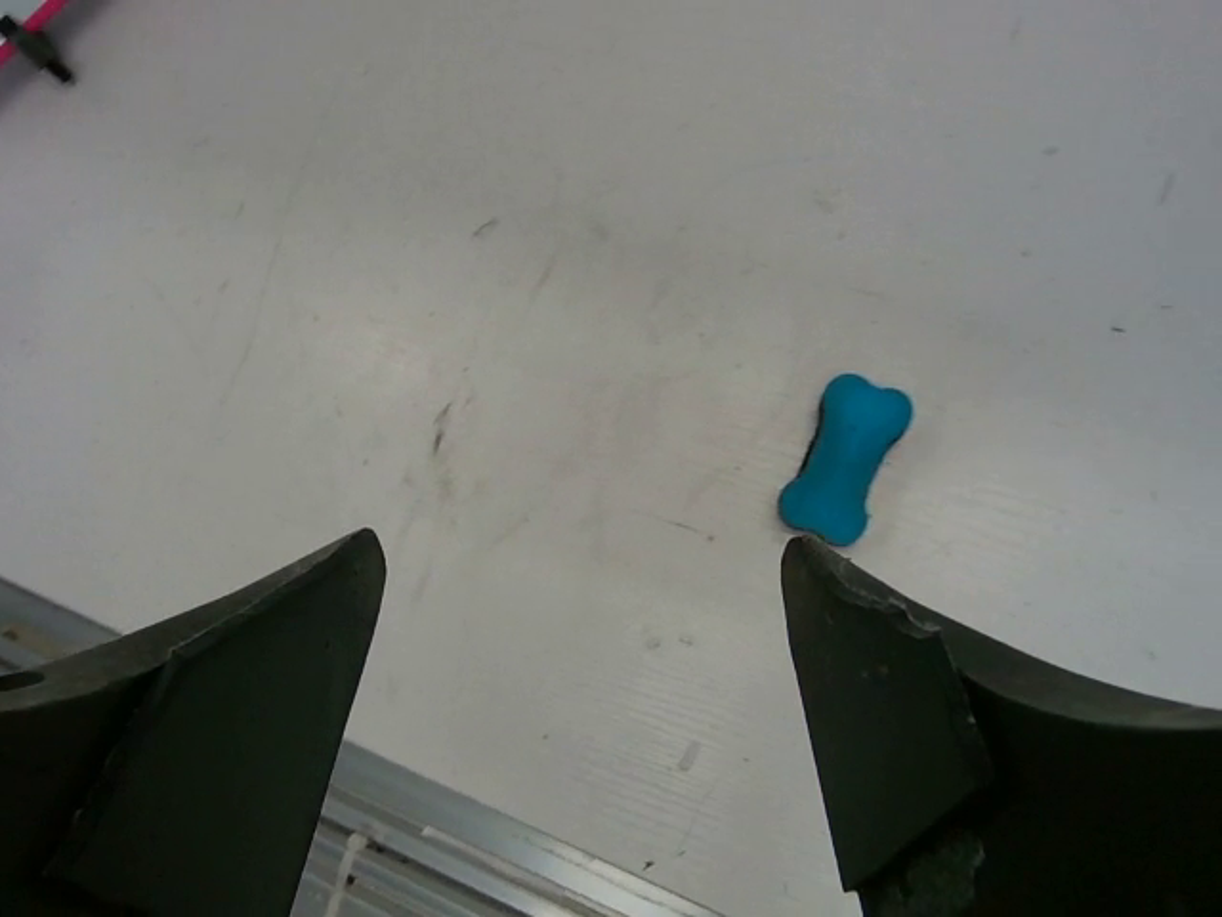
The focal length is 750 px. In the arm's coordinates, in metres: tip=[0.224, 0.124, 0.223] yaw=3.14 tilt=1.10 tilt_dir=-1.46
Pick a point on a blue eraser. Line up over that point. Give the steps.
Blue eraser: at (863, 419)
Where the gripper would land: (696, 593)
Offset right in the image ≈ 0.077 m
Offset up in the image ≈ 0.073 m
Image right, in the arm's axes = (cos(yaw), sin(yaw)) = (cos(3.14), sin(3.14)) = (-1.000, 0.002)
Image up, in the arm's axes = (-sin(yaw), cos(yaw)) = (-0.002, -1.000)
Move = offset right × image right + offset up × image up = 0.077 × (-1.000, 0.002) + 0.073 × (-0.002, -1.000) = (-0.077, -0.073) m
Target = tip + move = (0.224, 0.124) + (-0.077, -0.073) = (0.147, 0.051) m
Length of the move = √((-0.077)² + (-0.073)²) = 0.106 m
Already lined up (within 0.02 m)? 0.106 ≥ 0.02, so no
